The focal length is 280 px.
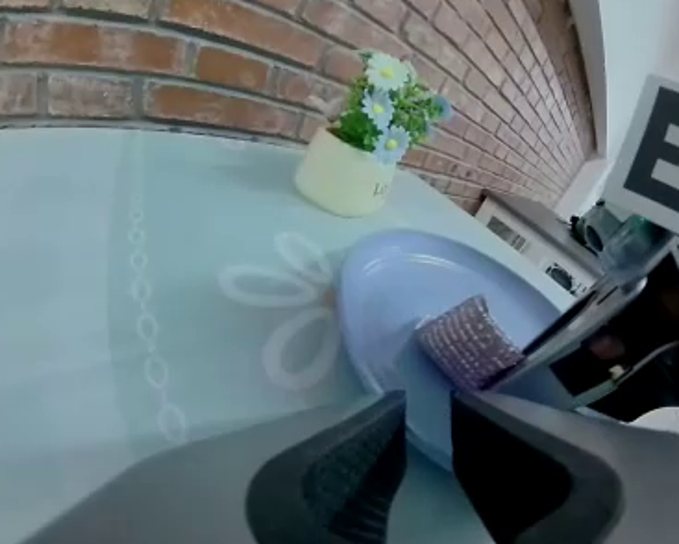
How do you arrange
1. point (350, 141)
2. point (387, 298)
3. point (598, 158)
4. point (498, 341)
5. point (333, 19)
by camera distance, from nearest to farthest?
point (498, 341) < point (387, 298) < point (350, 141) < point (333, 19) < point (598, 158)

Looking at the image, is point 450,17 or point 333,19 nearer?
point 333,19

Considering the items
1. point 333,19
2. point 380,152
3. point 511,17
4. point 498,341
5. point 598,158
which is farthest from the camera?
point 598,158

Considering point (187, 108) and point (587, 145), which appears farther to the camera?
point (587, 145)

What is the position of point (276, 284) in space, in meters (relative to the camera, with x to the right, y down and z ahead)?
(-0.043, 0.008, 0.198)

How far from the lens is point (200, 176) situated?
27.9 cm

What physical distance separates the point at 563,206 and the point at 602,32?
202.2cm

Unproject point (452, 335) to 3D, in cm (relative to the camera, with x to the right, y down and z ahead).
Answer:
(6.2, 3.7, 14.6)

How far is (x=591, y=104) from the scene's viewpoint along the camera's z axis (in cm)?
96.0

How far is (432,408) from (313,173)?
0.251 metres

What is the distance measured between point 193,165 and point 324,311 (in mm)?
229

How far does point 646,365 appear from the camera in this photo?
0.066 metres

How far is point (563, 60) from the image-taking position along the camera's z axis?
25.17 inches

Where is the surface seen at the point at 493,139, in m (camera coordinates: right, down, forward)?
(0.487, -0.446, 0.766)

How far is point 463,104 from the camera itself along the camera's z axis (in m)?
0.589

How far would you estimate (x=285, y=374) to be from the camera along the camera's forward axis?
0.147 m

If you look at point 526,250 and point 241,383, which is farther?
point 526,250

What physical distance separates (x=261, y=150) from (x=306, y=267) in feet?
0.838

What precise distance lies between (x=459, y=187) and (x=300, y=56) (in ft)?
2.222

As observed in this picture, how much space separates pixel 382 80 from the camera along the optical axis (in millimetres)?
197

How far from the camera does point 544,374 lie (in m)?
0.096

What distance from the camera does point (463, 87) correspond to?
0.550m

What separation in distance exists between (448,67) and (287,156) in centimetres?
41.6
